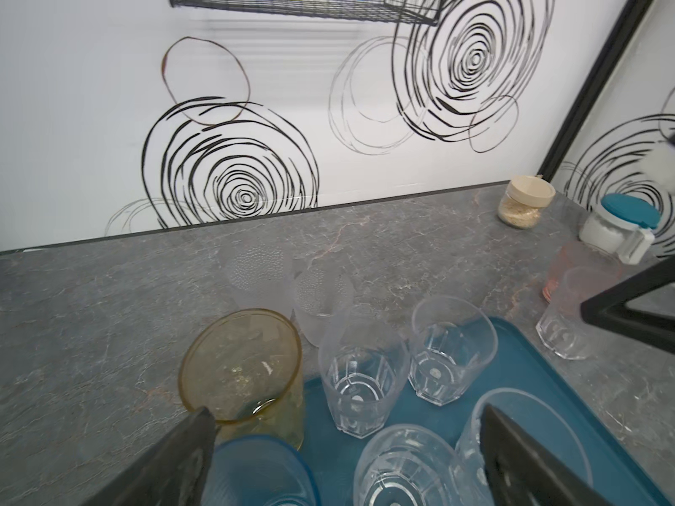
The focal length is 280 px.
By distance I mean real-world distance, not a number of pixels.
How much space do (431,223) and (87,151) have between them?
0.60 meters

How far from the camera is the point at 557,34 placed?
1.773ft

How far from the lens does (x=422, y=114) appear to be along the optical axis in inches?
22.56

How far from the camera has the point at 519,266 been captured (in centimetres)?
48.2

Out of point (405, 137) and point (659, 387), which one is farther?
point (405, 137)

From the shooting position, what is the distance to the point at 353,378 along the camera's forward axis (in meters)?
0.33

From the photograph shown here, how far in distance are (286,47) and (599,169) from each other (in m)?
0.72

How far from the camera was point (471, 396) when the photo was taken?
1.062ft

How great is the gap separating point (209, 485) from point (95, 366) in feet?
0.93

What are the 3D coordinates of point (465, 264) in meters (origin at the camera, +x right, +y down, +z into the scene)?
(0.223, 0.019, 0.484)

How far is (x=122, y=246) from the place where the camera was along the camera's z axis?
1.624ft

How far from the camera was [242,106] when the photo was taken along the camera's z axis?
1.604 feet

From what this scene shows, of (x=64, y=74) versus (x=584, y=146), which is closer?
(x=64, y=74)

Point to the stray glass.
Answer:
(565, 326)

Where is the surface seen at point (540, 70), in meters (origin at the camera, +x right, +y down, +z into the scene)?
(0.422, -0.354, 0.578)

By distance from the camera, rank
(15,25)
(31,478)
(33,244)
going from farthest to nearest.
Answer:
(33,244) → (15,25) → (31,478)

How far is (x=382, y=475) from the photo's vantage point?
255 millimetres

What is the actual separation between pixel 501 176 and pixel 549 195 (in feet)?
0.74
